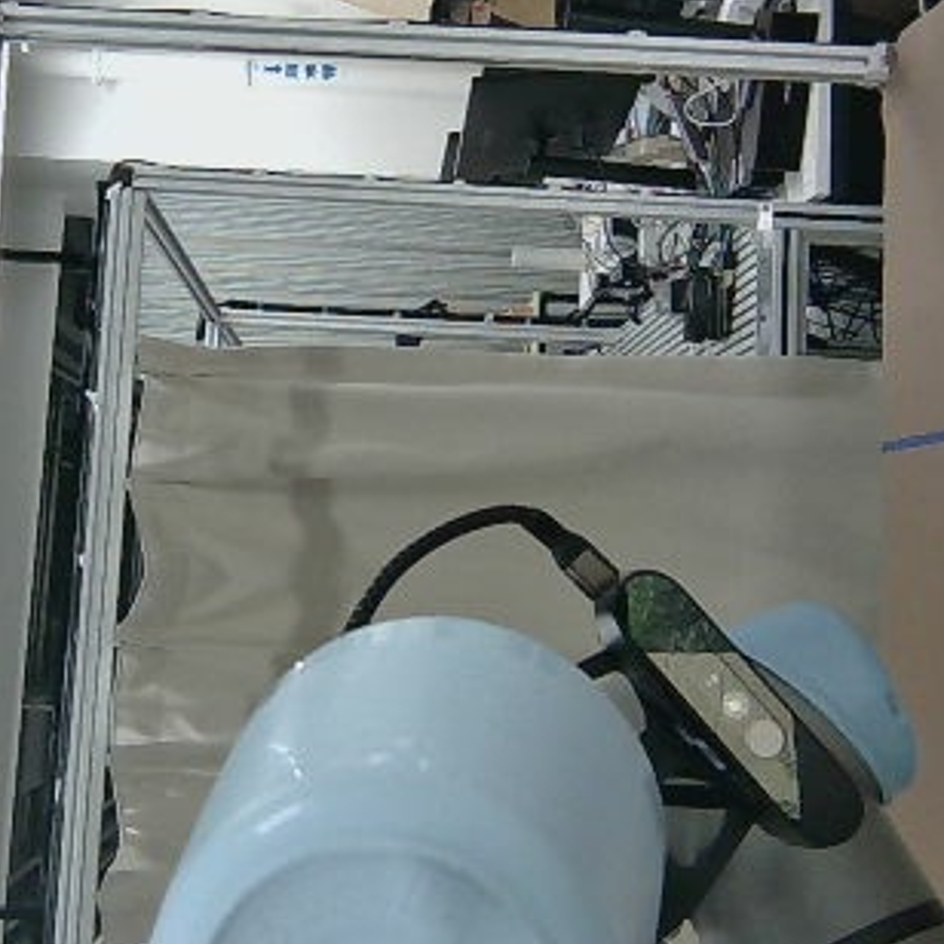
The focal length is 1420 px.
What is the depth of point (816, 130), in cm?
203.7
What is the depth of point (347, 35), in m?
1.437
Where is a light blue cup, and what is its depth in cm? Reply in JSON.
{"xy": [409, 927], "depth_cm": 29.8}
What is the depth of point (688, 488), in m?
1.959
